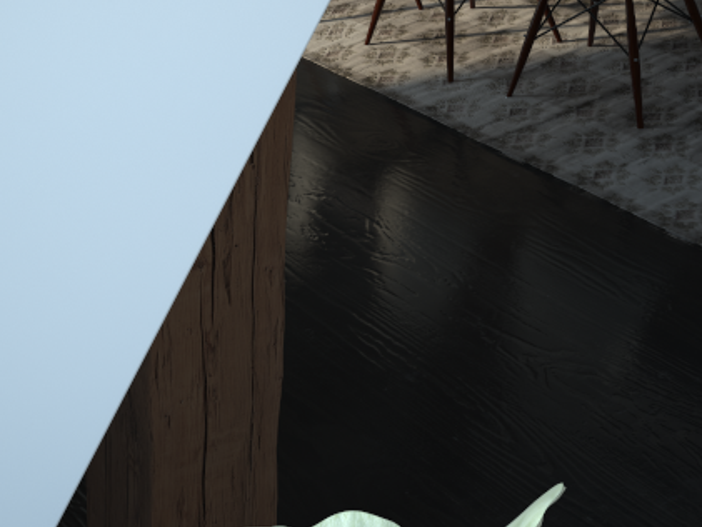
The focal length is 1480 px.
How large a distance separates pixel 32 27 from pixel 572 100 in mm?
3261

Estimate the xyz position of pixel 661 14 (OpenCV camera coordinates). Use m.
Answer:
(0.90, -0.72, 4.23)

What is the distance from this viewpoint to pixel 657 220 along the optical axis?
3.19m

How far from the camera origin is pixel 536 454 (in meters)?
2.56

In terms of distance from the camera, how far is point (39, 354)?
0.66m

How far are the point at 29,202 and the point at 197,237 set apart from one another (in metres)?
0.09

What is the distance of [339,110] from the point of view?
384cm

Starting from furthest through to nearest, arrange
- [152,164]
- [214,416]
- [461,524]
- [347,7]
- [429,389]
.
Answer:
1. [347,7]
2. [429,389]
3. [461,524]
4. [214,416]
5. [152,164]

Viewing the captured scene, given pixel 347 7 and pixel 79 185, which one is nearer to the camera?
pixel 79 185

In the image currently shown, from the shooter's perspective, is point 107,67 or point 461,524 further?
point 461,524

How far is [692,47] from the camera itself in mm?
3999

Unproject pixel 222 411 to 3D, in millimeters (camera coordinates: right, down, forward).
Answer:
(-127, 145, 1473)

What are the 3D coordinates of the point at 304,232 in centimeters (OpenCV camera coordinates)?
(-10, -7, 330)

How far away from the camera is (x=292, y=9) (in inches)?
26.4

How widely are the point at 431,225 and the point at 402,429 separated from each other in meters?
0.73

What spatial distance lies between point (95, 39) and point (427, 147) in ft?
9.90

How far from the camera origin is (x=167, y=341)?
4.60 ft

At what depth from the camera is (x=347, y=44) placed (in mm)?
4230

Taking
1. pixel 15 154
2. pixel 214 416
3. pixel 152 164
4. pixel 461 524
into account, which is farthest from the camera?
pixel 461 524

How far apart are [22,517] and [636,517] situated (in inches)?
72.4

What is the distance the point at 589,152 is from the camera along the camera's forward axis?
11.5 feet

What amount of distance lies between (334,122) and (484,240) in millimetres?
742

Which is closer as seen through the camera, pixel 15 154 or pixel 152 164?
pixel 15 154
